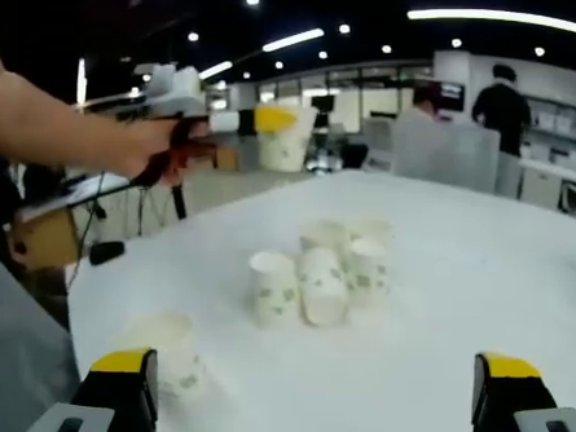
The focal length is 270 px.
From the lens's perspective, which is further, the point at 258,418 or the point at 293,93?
the point at 293,93

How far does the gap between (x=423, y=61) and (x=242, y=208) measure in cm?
541.2

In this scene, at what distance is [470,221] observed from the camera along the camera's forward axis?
0.601 metres

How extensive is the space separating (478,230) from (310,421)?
587mm

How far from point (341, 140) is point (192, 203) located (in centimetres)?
305.9

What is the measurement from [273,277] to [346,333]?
0.111 meters

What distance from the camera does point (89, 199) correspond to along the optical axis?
542mm

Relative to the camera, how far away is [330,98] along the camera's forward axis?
174.85 inches

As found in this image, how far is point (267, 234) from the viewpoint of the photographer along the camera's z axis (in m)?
0.604

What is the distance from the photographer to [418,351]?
0.257 m

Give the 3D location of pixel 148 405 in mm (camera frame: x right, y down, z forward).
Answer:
(-51, 64, 69)

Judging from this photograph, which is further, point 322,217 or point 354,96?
point 354,96

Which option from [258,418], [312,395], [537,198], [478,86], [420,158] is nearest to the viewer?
[258,418]

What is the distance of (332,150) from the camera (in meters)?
5.211

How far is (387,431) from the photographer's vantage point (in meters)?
0.171

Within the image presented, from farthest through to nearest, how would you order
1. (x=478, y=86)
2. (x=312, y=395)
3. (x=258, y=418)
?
(x=478, y=86) > (x=312, y=395) > (x=258, y=418)

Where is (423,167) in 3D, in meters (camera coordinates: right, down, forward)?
(0.567, -0.213, 1.044)

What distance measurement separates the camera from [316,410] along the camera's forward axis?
8.07 inches

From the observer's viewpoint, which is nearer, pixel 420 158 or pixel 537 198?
pixel 420 158

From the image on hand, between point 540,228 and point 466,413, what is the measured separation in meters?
0.674

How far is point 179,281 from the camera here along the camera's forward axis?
438 millimetres

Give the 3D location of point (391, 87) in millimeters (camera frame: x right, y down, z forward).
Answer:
(2060, -2692, 4915)

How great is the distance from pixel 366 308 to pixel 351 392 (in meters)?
0.137
